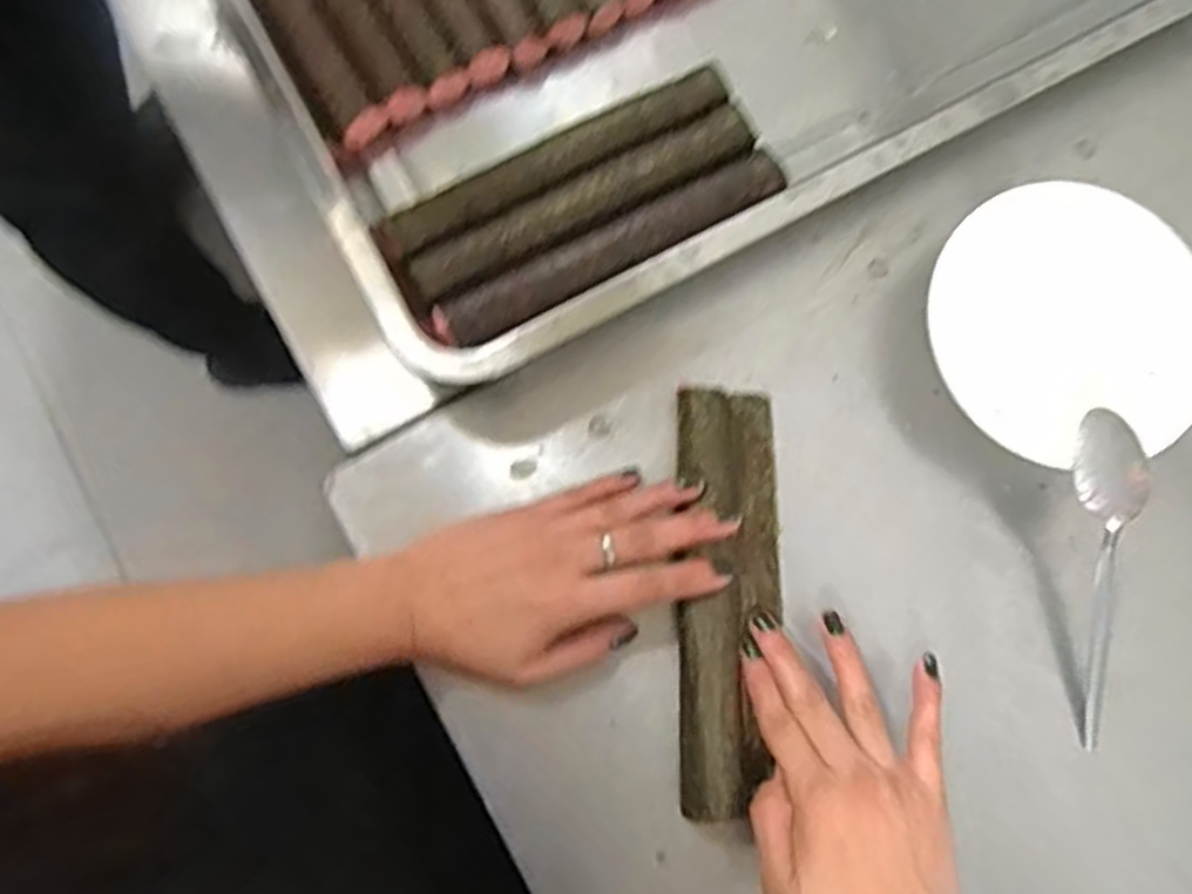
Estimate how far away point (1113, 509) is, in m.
0.45
